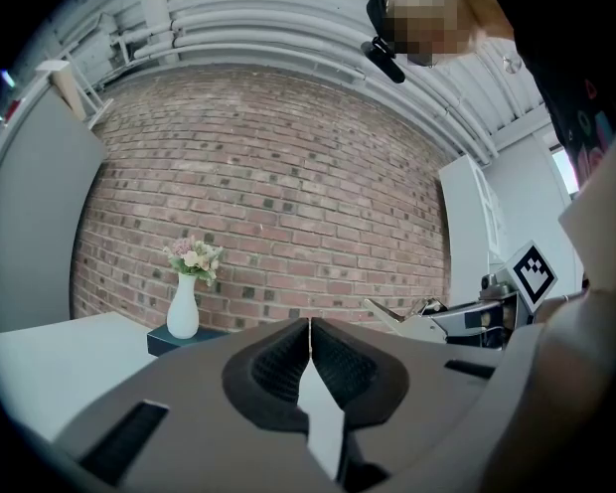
Camera-to-spot at pixel [406, 171] range? Answer in a sentence.
Looking through the camera, the spot at pixel [406, 171] is about 34.3 inches away.

Estimate the camera's range to the spot at pixel [329, 177]. Answer in a sentence.
The photo places the spot at pixel [329, 177] at a depth of 27.4 inches.

Please report the distance between the lens and the spot at pixel [257, 287]. Answer in a sentence.
From the look of it, the spot at pixel [257, 287] is 21.4 inches from the camera.

Estimate how far from the lens the spot at pixel [224, 278] is. Answer in a sentence.
Relative to the camera, the spot at pixel [224, 278] sits at a depth of 20.5 inches.

What distance is the spot at pixel [257, 181] from the camera at? Answer in a sentence.
In camera coordinates, the spot at pixel [257, 181] has a depth of 23.8 inches.

Which of these two is further from the camera: the spot at pixel [236, 157], the spot at pixel [172, 262]? Answer in a sentence.
Of the two, the spot at pixel [236, 157] and the spot at pixel [172, 262], the farther is the spot at pixel [236, 157].

Report the point-to-point distance between the spot at pixel [172, 262] and the spot at pixel [329, 177]. Answer in a sentence.
distance from the spot at pixel [172, 262] to the spot at pixel [329, 177] is roughly 28.3 inches

